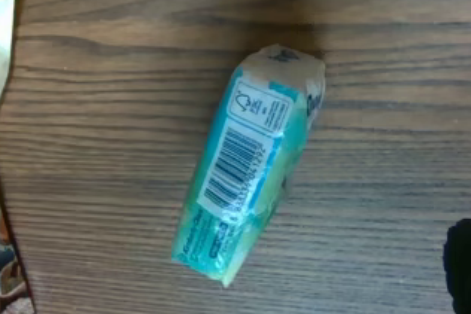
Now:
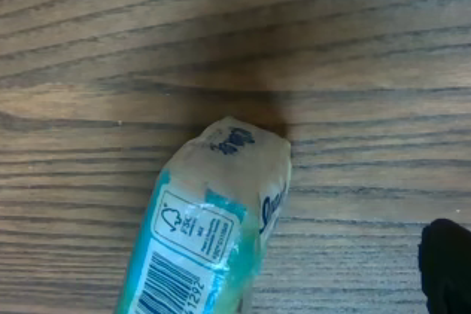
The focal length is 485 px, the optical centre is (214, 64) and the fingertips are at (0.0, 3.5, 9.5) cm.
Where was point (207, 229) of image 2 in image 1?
[270, 109]
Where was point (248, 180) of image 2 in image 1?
[298, 78]
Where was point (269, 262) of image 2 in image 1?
[304, 160]
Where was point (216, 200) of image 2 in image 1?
[277, 87]
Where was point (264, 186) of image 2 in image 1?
[309, 85]
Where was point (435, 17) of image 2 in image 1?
out of view
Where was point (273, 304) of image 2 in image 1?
[305, 195]
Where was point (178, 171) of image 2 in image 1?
[247, 69]
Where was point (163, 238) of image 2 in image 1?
[236, 117]
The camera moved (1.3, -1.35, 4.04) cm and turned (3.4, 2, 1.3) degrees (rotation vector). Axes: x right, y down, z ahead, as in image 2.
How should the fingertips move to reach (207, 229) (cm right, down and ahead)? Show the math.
Same point in image 1: (270, 109)
Lens distortion: small
With the camera's turn undone = (270, 109) rotated by (-3.4, -2, -1.3) degrees = (255, 137)
Shift in y = 137 - 229 = -92 px
Pixels from centre = 137 - 64 = 73 px
Depth = (focal length * move down - pixels from centre * move ahead) / shift = (485 * (-1.35) - 73 * 4.04) / (-92) = (-654.75 - 294.92) / (-92) = -949.67 / (-92) = 10.3 cm
Right of the camera = (x - centre x) * depth / focal length = (207 - 214) * 10.3 / 485 = -0.1 cm
Down from the camera = (y - centre y) * depth / focal length = (229 - 64) * 10.3 / 485 = 3.5 cm
Offset = (right, down, depth) - fingertips = (-0.1, 3.5, 10.3) - (0.0, 3.5, 9.5) = (-0.1, 0.0, 0.8) cm
Between the fingers? maybe
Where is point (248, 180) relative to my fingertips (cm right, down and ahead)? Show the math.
Same point in image 1: (298, 78)
Lens distortion: small
With the camera's turn undone = (298, 78) rotated by (-3.4, -2, -1.3) degrees = (282, 105)
Shift in y = 105 - 180 = -75 px
Pixels from centre = 105 - 64 = 41 px
Depth = (focal length * move down - pixels from centre * move ahead) / shift = (485 * (-1.35) - 41 * 4.04) / (-75) = (-654.75 - 165.64) / (-75) = -820.39 / (-75) = 10.9 cm
Right of the camera = (x - centre x) * depth / focal length = (248 - 214) * 10.9 / 485 = 0.8 cm
Down from the camera = (y - centre y) * depth / focal length = (180 - 64) * 10.9 / 485 = 2.6 cm
Offset = (right, down, depth) - fingertips = (0.8, 2.6, 10.9) - (0.0, 3.5, 9.5) = (0.8, -0.9, 1.4) cm
Between the fingers? no
